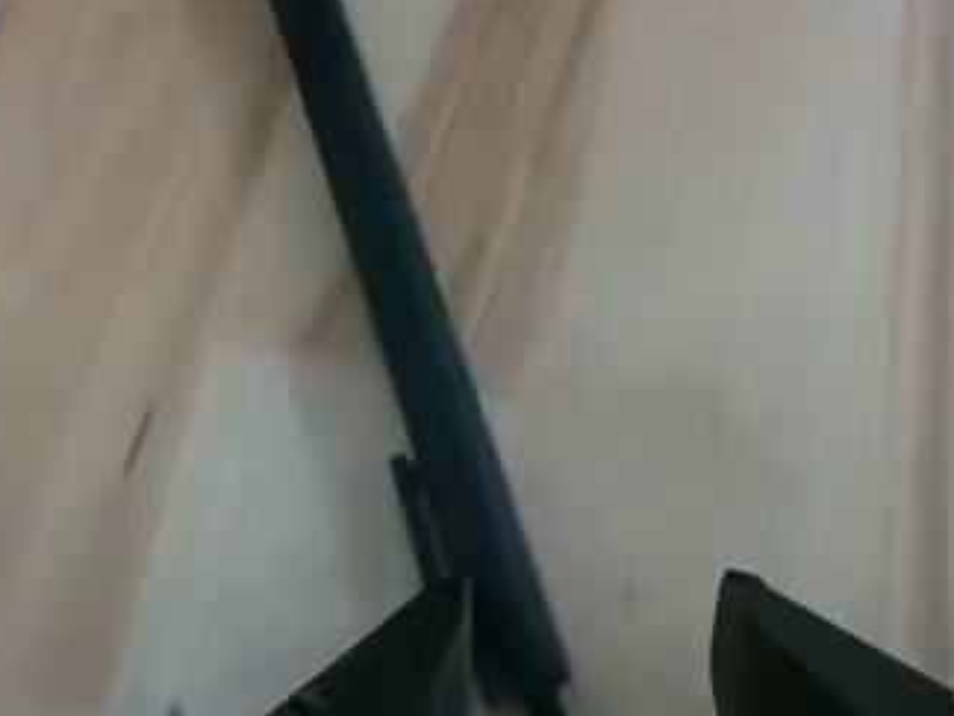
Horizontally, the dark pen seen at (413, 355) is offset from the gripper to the left.
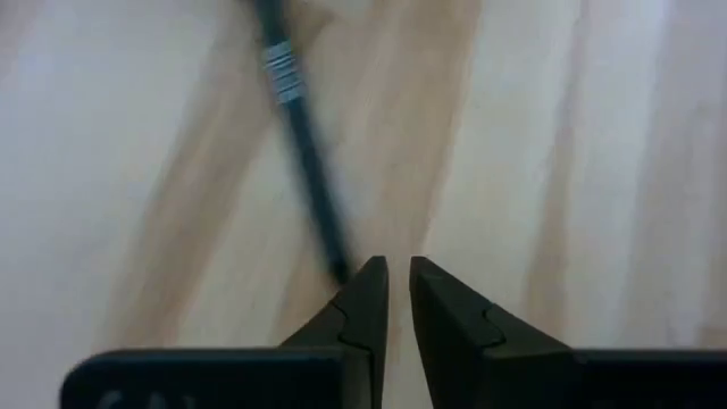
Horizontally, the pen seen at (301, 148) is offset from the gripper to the left.
